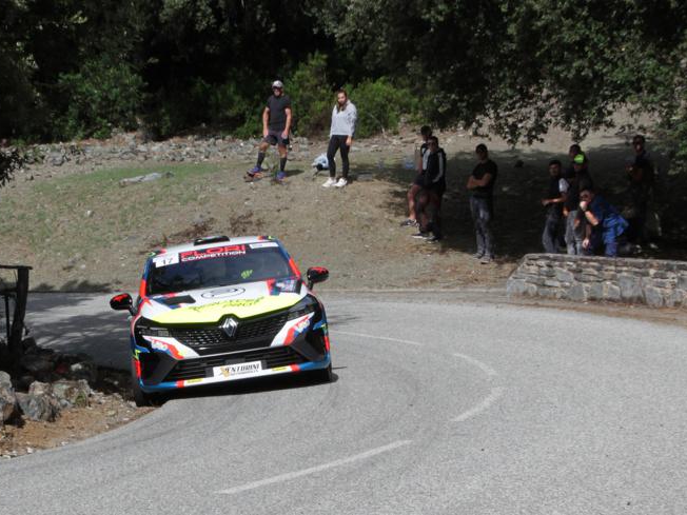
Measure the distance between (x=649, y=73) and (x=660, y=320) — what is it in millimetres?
4973

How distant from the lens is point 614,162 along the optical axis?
103 ft

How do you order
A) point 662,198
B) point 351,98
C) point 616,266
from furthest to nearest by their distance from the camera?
point 351,98 > point 662,198 > point 616,266

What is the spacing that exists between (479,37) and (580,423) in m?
15.1

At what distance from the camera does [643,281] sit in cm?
1724

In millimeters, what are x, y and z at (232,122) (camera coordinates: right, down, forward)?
(-4186, -5079, 42547)

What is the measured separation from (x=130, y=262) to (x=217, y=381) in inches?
612

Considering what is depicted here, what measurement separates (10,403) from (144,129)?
33162 millimetres

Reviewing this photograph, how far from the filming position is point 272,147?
1439 inches

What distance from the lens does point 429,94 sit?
83.9 feet

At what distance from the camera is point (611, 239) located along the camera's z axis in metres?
18.5

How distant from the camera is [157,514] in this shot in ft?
22.6

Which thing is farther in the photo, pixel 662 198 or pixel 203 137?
pixel 203 137

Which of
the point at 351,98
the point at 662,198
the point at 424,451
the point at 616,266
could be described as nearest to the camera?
the point at 424,451

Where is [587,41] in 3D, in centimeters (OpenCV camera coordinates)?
(433, -383, 2006)

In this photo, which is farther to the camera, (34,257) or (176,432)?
(34,257)

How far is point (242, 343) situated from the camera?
11.0 meters

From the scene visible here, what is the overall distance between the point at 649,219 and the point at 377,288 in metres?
5.89

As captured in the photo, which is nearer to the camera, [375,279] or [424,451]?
[424,451]

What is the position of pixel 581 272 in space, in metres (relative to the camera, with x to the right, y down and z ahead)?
(3.84, 0.24, 18.26)

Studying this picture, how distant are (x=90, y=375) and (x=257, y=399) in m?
3.38

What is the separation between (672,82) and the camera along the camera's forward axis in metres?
18.5

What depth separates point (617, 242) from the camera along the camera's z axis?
19.9 meters
